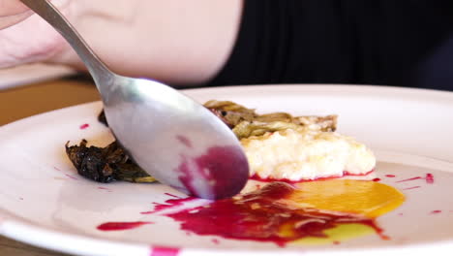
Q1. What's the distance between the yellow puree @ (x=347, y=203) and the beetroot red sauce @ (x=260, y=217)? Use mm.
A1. 44 mm

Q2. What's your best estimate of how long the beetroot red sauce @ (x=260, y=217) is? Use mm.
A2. 86 mm

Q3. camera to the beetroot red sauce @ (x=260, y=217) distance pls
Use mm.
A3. 366 mm

